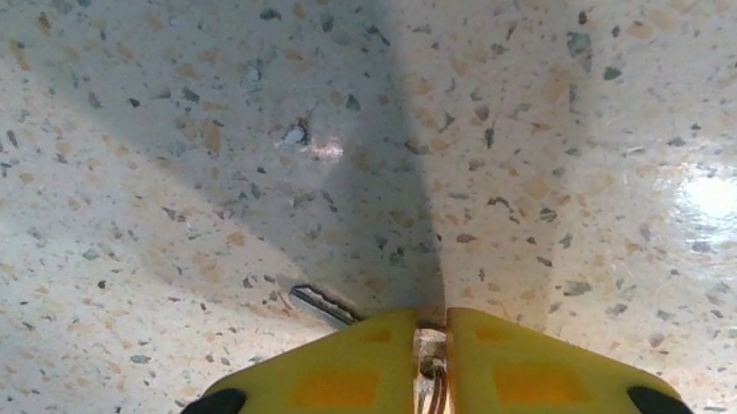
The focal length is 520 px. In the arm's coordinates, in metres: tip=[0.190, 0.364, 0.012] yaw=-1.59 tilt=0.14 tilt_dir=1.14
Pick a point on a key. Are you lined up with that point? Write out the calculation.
Key: pixel (324, 302)
Going straight down, the gripper lands at: (434, 327)
Error right in the picture: about -0.020 m
Error up in the picture: about 0.004 m
Picture right, in the arm's axes = (cos(yaw), sin(yaw)) = (cos(-1.59), sin(-1.59)) = (-0.019, -1.000)
Picture up, in the arm's axes = (-sin(yaw), cos(yaw)) = (1.000, -0.019)
Move = error right * picture right + error up * picture up = -0.020 * (-0.019, -1.000) + 0.004 * (1.000, -0.019) = (0.004, 0.020) m
New position = tip + move = (0.190, 0.364) + (0.004, 0.020) = (0.194, 0.384) m
Length of the move = sqrt(0.004^2 + 0.020^2) = 0.02040 m
Lined up (within 0.02 m)? 0.02040 >= 0.02, so no
